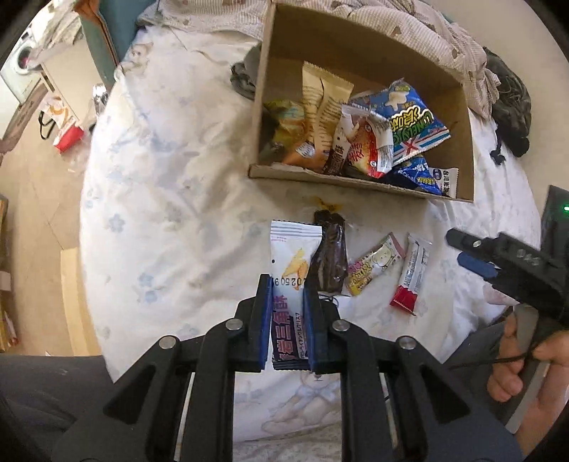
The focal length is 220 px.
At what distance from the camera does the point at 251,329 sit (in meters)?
0.075

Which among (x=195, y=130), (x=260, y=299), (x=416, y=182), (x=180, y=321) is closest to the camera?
(x=260, y=299)

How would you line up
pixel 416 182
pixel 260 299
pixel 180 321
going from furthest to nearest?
pixel 416 182 > pixel 180 321 > pixel 260 299

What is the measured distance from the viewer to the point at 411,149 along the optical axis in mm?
212

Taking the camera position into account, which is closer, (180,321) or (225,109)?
(180,321)

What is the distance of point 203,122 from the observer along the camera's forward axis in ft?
0.812

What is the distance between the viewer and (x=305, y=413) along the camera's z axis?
174 millimetres

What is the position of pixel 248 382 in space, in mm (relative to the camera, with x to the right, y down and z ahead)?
(-37, 151, 173)

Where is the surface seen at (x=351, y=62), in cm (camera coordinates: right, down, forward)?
(8.9, -22.4, 22.5)

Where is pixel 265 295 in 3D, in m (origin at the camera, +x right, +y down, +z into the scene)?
(-0.009, 0.031, 0.095)

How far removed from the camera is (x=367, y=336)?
6.8 cm

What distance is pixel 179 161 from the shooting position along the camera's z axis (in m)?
0.225

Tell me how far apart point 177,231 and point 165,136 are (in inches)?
5.08

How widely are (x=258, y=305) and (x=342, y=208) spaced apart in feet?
0.628

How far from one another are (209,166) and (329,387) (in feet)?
0.912

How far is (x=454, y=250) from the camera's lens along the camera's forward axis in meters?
0.271

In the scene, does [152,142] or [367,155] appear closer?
[367,155]

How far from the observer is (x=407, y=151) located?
0.702ft

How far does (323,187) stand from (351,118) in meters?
0.099

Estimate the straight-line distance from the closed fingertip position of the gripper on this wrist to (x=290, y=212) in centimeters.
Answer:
11.8

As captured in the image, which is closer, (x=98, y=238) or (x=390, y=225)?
(x=98, y=238)

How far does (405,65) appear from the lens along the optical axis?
0.198 m

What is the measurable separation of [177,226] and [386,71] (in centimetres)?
33.5

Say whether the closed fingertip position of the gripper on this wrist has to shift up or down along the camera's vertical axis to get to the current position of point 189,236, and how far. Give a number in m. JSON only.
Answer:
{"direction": "up", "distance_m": 0.026}

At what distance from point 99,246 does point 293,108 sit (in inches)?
10.28

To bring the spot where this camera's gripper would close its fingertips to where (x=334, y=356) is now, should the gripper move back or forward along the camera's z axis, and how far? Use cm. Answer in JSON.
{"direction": "back", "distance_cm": 6.6}

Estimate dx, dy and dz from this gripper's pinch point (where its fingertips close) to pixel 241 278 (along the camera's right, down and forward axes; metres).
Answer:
(-0.043, 0.014, 0.076)
